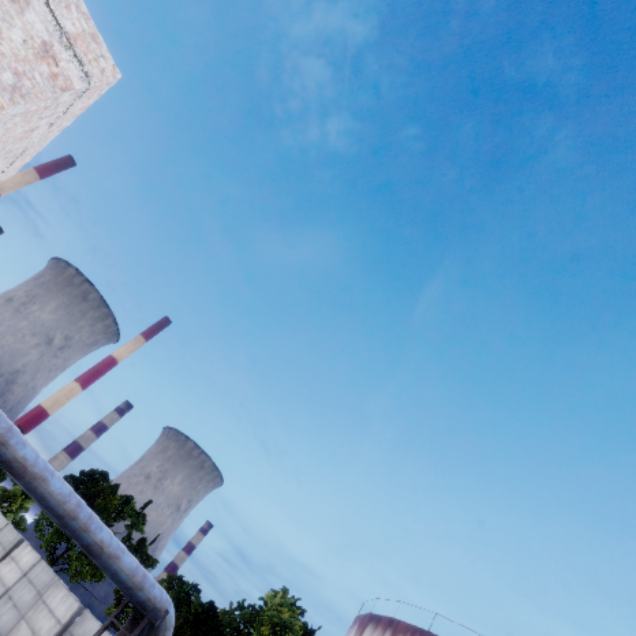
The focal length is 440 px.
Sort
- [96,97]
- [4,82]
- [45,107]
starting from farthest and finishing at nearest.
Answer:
[96,97] → [45,107] → [4,82]

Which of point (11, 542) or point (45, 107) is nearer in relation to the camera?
point (45, 107)

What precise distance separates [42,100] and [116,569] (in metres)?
10.6

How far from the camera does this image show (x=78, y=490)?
25364 millimetres

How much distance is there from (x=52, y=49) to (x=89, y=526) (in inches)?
419

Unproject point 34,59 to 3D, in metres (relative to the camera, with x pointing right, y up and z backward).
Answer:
(-6.41, 5.75, -9.95)

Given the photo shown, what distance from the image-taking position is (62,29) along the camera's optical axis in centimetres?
1043

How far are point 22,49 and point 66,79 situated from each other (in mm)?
936

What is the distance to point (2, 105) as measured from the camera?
9.41 m

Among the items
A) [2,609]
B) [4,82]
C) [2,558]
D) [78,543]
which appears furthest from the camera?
[2,558]

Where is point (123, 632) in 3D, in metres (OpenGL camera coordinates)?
(-4.69, -7.57, -9.72)

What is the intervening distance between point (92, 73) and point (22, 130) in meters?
2.81

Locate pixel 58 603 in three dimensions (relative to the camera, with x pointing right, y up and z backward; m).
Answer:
(-11.31, -12.44, -17.53)

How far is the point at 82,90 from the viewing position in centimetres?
1097

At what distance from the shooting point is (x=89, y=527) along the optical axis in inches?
326

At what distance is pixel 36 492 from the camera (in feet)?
25.2

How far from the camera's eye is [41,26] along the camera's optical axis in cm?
1010

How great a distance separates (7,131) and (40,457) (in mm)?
8670

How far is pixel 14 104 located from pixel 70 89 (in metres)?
1.40

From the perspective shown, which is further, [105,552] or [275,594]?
[275,594]

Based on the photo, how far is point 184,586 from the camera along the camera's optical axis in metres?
23.7

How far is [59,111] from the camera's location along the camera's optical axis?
38.7 feet

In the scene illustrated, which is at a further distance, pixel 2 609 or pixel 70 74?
pixel 2 609
